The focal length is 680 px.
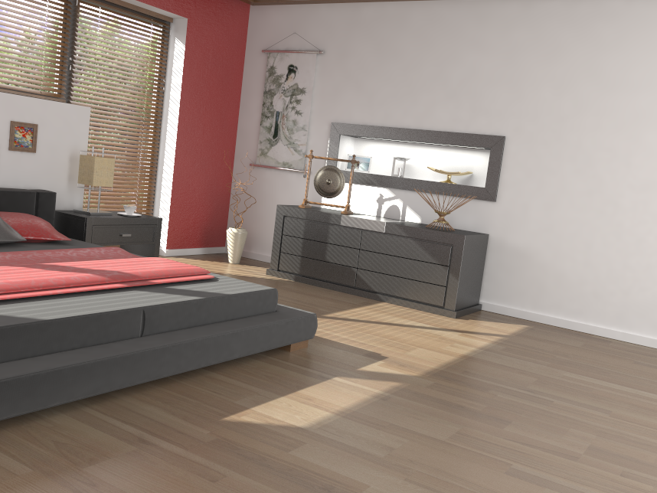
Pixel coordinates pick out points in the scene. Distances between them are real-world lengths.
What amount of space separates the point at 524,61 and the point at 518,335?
6.88ft

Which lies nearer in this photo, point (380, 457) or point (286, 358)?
point (380, 457)

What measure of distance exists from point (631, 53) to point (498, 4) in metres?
1.08

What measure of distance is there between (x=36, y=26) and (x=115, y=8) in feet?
2.42

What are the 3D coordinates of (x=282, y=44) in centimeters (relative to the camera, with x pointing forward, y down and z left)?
(635, -190, 43)

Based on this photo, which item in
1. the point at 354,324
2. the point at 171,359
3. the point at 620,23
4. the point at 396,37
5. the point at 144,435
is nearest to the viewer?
the point at 144,435

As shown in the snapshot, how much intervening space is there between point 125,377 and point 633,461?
1.96m

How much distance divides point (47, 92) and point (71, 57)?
359mm

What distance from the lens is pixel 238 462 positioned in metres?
2.17

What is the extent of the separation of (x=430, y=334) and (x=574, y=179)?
1695 millimetres

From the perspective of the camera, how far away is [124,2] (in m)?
5.52

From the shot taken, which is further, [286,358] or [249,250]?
[249,250]

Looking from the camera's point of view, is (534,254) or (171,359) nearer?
(171,359)

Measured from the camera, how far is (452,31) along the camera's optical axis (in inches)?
214

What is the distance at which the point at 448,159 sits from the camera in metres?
5.77

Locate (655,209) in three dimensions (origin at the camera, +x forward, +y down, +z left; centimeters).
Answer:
(469, -26, -227)

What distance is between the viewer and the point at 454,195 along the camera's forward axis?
4956 mm

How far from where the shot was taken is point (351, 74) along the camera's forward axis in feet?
19.6

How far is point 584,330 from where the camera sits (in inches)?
195

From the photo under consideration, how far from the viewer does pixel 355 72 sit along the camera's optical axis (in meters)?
5.94

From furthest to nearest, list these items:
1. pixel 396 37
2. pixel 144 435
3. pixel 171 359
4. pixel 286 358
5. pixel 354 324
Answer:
pixel 396 37, pixel 354 324, pixel 286 358, pixel 171 359, pixel 144 435

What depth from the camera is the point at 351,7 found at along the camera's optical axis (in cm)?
595

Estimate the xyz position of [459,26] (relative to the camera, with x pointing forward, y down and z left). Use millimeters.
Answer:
(5410, -1759, -1049)
